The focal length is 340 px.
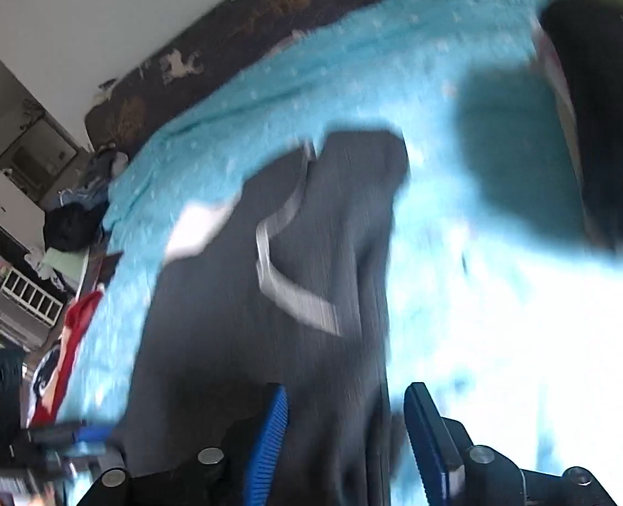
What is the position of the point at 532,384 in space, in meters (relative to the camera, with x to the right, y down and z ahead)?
(0.094, 0.053, 0.114)

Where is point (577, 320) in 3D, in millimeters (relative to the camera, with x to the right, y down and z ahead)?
(128, 28, 126)

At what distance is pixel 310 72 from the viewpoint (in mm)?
777

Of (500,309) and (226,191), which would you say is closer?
(500,309)

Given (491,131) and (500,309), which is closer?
(500,309)

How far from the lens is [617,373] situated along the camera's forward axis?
101 millimetres

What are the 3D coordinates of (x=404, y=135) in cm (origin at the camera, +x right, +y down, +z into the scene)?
(8.1, -10.9, 29.1)

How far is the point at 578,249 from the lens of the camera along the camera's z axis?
15.3 centimetres

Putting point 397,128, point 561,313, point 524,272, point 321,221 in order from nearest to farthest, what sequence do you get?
point 561,313, point 524,272, point 321,221, point 397,128

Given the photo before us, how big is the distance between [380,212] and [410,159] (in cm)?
7.9

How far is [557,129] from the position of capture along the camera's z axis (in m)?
0.241

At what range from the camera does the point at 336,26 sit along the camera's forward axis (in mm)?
787

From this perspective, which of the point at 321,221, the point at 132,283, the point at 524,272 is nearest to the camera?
the point at 524,272

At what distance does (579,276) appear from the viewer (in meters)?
0.141

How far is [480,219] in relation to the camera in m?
0.188

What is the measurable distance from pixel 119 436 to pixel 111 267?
70.8 centimetres

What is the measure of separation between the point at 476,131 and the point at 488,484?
0.913ft

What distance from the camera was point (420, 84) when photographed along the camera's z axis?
1.175 ft

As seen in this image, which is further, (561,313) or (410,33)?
(410,33)

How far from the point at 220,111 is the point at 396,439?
3.286 feet

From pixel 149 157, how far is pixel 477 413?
1389 mm

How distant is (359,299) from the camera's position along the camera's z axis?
17.0 cm

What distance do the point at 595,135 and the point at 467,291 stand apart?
0.106 m
